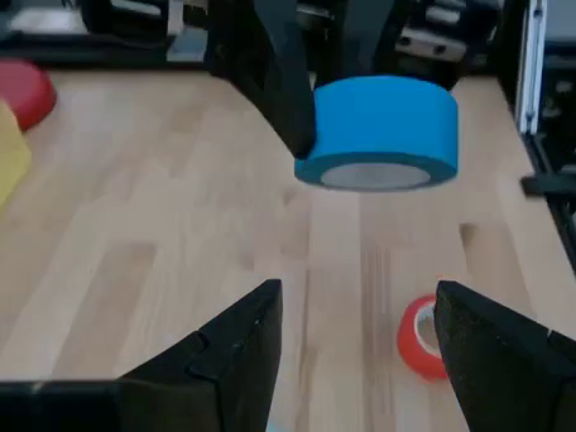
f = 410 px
> what depth is the point at column 196, row 100 at
Use meters. Digits only.
0.524
> Determine the distance from the point at column 196, row 100 to the point at column 49, row 121. Use meters. Digits only.
0.176
> Does the point at column 54, row 191 fall at a range of less than 0.8 m from the camera?
Yes.
> depth of the point at column 49, row 121 relative to the point at column 77, row 255, how much more
Use meters. Digits only.
0.132
